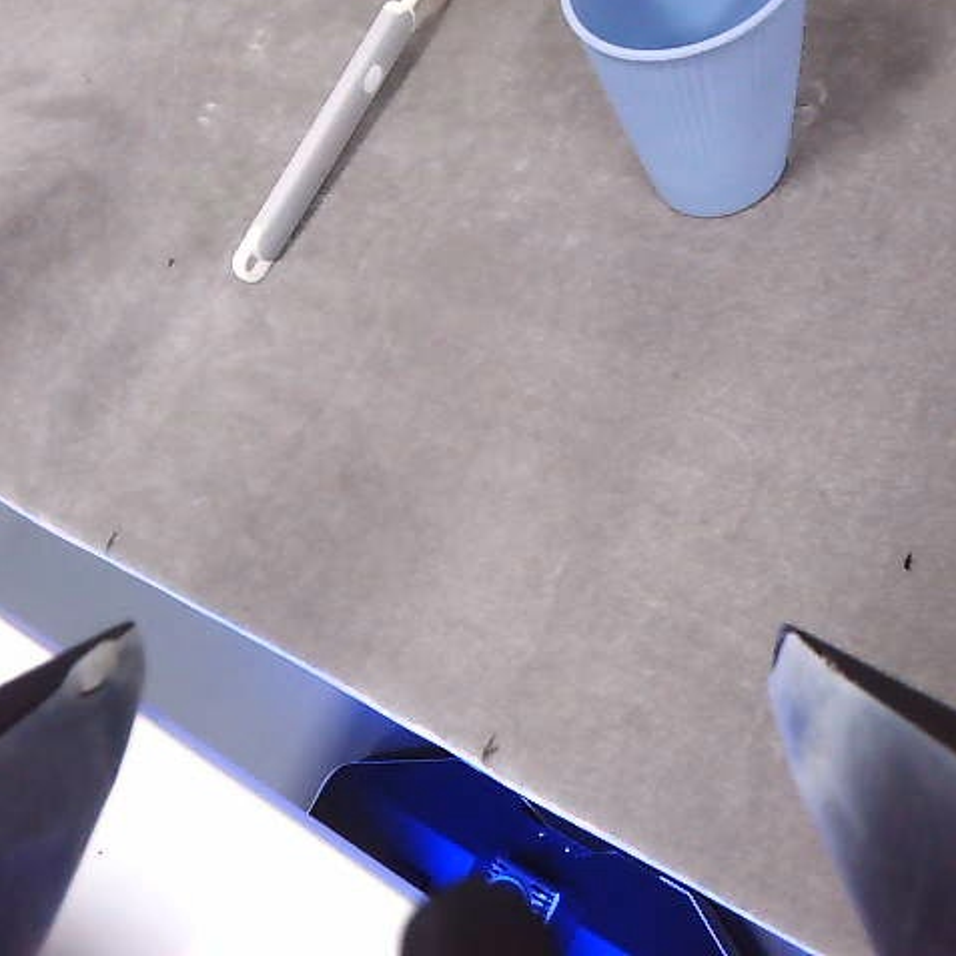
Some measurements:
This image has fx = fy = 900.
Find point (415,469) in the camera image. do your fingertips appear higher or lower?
In the camera image, the fingertips appear lower than point (415,469).

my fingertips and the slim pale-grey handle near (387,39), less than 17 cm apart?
No.

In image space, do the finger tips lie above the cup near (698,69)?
No.

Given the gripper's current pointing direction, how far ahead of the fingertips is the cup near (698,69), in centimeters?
20.4 cm along the approach axis.

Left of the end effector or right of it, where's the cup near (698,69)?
I'd say right.

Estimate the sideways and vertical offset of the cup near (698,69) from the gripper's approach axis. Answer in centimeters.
Move 7.6 cm right and 8.8 cm up.

